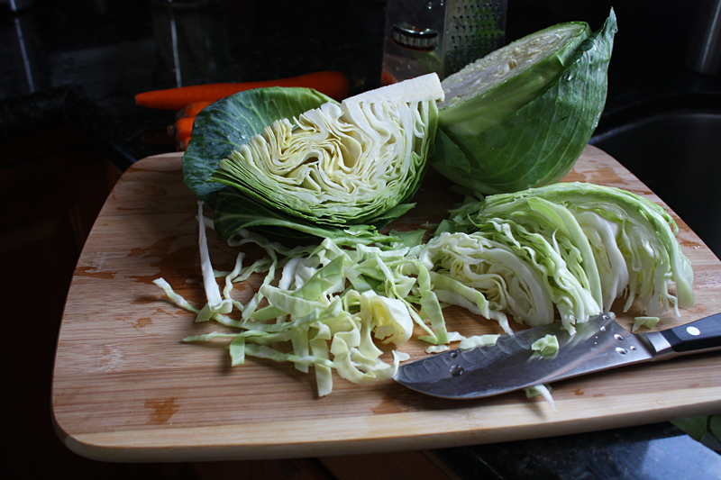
spatial distance the carrot seen at x=225, y=90 to the cabbage head seen at x=524, y=109:
25.8 cm
the sliced cabbage wedge seen at x=342, y=157 depth from viewpoint:
45.1 cm
d(the surface at x=14, y=230, the sliced cabbage wedge seen at x=342, y=157):
27.9 cm
nearer to lens (the carrot seen at x=225, y=90 / the cabbage head seen at x=524, y=109):
The cabbage head
distance camera to the surface at x=41, y=282:
60.4 cm
farther from lens, the surface at x=14, y=230 or the surface at x=574, y=255:
The surface at x=14, y=230
